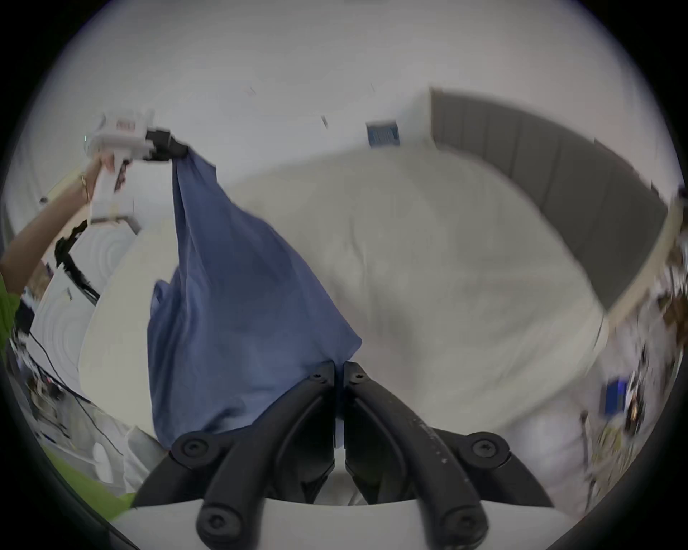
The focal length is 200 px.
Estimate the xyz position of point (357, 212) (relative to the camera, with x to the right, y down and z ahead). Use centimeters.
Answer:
(3.4, -16.4, 51.2)

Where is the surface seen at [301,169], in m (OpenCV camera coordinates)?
(-0.201, -0.499, 0.859)

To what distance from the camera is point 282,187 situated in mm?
730

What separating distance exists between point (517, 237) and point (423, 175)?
386 millimetres

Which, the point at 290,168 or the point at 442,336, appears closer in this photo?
the point at 442,336

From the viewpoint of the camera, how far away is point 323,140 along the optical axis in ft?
3.123

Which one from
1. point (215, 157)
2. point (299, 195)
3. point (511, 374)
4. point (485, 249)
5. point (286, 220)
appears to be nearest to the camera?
point (511, 374)

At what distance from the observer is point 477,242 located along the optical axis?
14.84 inches

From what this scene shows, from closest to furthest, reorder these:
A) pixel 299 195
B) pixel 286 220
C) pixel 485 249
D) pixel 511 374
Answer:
1. pixel 511 374
2. pixel 485 249
3. pixel 286 220
4. pixel 299 195

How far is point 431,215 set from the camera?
459 millimetres

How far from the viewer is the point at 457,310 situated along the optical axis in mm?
299

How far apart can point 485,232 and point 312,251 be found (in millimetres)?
398

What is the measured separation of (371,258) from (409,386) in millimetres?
245

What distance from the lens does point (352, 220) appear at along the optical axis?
491 mm

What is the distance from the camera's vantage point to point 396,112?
865mm

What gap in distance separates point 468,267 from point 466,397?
23.6cm

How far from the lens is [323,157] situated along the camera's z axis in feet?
3.148

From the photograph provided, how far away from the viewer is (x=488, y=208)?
0.435 meters

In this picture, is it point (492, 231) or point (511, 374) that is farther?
point (492, 231)

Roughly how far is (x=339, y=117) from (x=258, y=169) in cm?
53.8

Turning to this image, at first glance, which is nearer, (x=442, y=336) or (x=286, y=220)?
(x=442, y=336)

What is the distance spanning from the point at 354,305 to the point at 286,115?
3.462 feet

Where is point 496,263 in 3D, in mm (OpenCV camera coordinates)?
(307, -25, 335)
